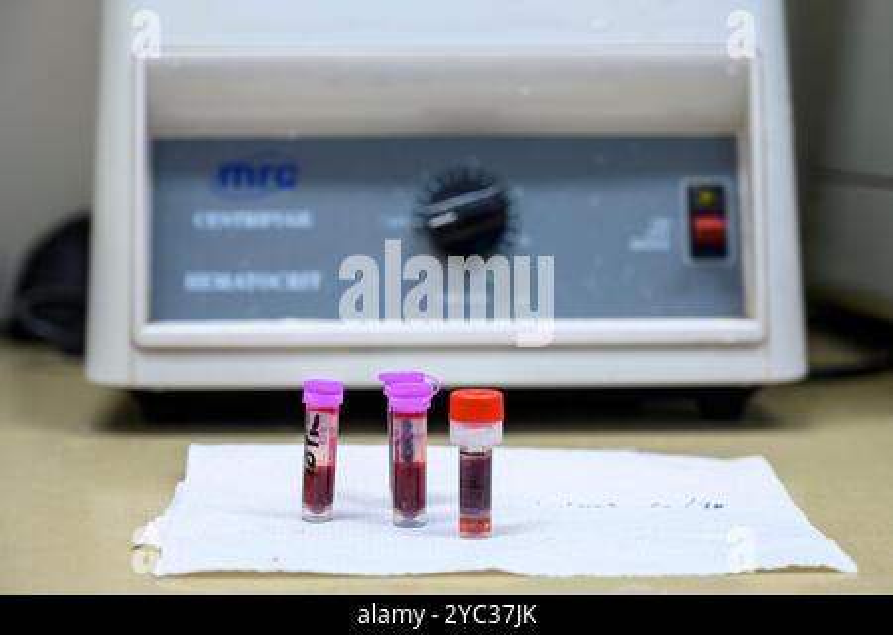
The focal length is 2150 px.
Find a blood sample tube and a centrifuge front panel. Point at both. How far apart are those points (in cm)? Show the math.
Blood sample tube: pixel (475, 455), depth ≈ 64.0 cm
Centrifuge front panel: pixel (393, 185), depth ≈ 80.5 cm
Offset in the image plane ≈ 9.5 cm
Depth offset = 80.5 - 64.0 = 16.5 cm
Straight-line distance = sqrt(offset in the image plane^2 + depth offset^2) = sqrt(9.5^2 + 16.5^2) = 19.0 cm
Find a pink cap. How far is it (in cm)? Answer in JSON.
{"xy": [407, 380], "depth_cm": 66.3}
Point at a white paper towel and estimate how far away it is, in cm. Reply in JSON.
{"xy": [524, 516], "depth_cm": 66.1}
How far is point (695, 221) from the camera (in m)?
0.806
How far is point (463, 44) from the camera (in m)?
0.792
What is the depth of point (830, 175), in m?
0.993
